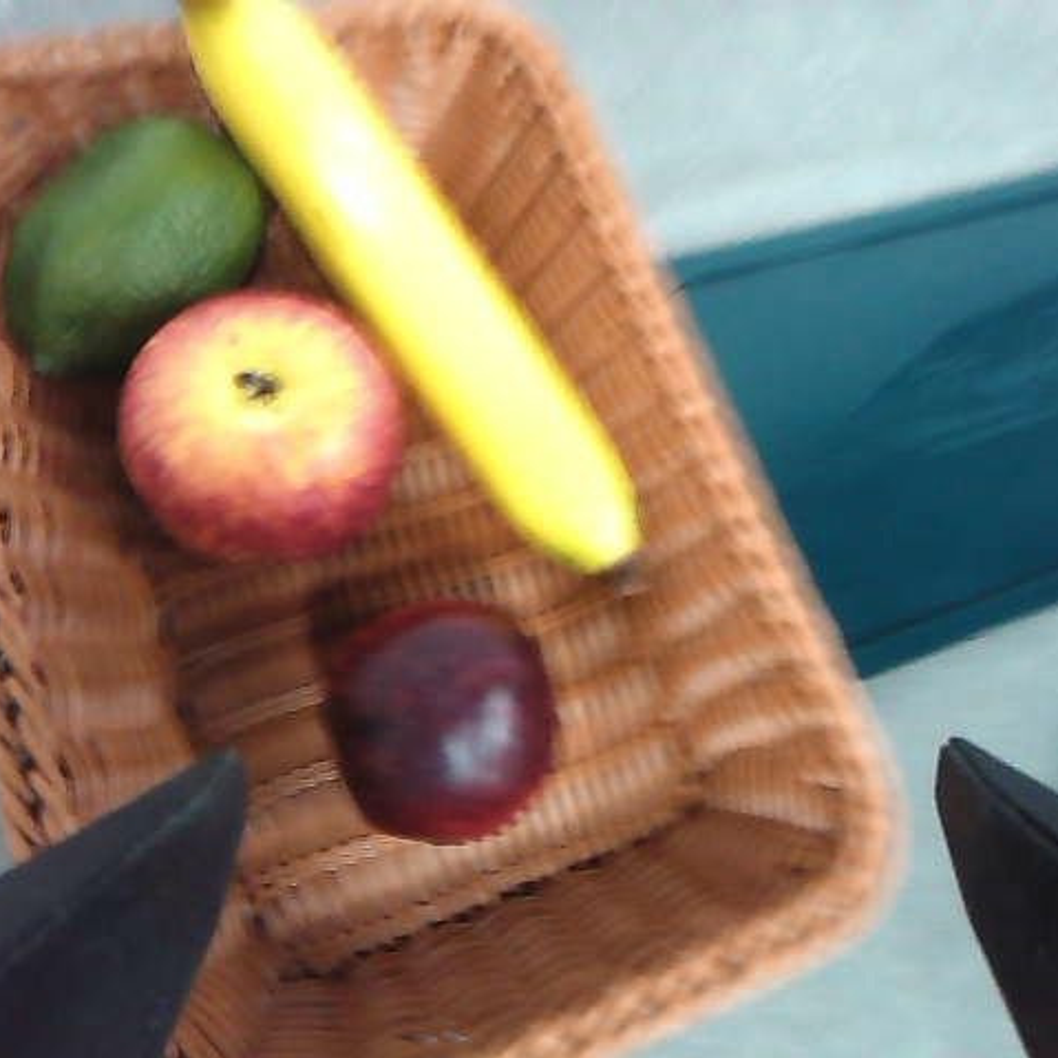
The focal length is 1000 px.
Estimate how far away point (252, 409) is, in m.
0.239
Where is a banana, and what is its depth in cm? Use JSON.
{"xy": [414, 290], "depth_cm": 28.3}
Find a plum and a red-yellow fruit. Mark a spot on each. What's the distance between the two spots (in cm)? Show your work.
Plum: pixel (440, 721), depth ≈ 23.3 cm
Red-yellow fruit: pixel (263, 427), depth ≈ 23.9 cm
Gap in the image plane ≈ 8.1 cm
Depth gap = 23.9 - 23.3 = 0.6 cm
Straight-line distance = √(gap in the image plane² + depth gap²) = √(8.1² + 0.6²) = 8.1 cm
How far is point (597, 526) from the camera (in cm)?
28.0
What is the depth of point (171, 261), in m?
0.265
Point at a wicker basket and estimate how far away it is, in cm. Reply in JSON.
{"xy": [5, 555], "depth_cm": 23.4}
